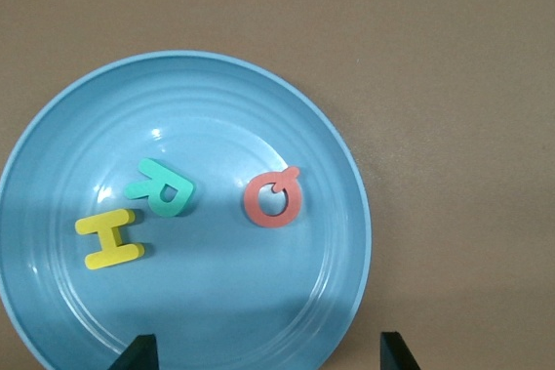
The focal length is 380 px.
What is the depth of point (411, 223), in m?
0.23
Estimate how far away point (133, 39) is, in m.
0.22
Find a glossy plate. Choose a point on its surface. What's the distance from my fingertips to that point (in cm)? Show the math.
Where the fingertips would meet: pixel (269, 338), depth ≈ 16.4 cm
Glossy plate: pixel (302, 346), depth ≈ 20.9 cm
Forward = object depth - fingertip depth = 20.9 - 16.4 = 4.5 cm
Right of the fingertips ≈ 1.5 cm
Down from the fingertips ≈ 2.1 cm
Total distance = sqrt(forward^2 + right^2 + down^2) = sqrt(4.5^2 + 1.5^2 + 2.1^2) = 5.2 cm
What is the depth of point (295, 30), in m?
0.22
